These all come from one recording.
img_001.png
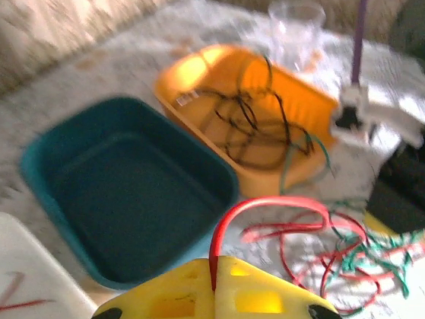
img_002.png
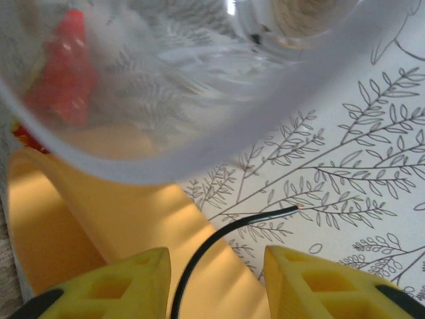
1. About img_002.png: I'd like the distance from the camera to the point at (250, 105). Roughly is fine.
118 mm
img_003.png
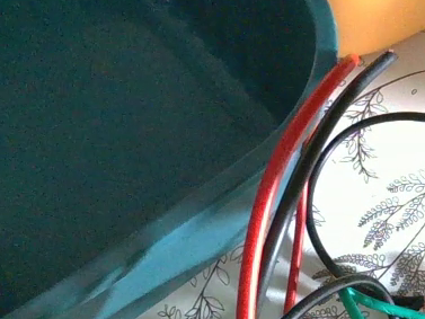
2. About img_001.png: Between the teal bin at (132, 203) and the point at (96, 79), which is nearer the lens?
the teal bin at (132, 203)
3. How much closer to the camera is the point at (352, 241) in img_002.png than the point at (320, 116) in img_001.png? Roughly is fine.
275 mm
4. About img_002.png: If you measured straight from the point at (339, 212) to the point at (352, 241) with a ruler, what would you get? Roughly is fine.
14 mm
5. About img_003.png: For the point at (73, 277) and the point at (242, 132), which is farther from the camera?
the point at (242, 132)
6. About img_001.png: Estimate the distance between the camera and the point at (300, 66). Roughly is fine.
503 mm
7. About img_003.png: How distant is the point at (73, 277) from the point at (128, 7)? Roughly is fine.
171 mm
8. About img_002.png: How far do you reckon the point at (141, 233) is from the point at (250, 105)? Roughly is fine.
77 mm
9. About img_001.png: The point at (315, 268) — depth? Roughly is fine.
296 mm
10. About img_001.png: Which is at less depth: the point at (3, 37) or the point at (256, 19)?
the point at (3, 37)
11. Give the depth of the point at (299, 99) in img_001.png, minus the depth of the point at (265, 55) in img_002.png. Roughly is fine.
299 mm
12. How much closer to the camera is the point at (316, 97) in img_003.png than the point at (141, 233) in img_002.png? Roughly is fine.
35 mm
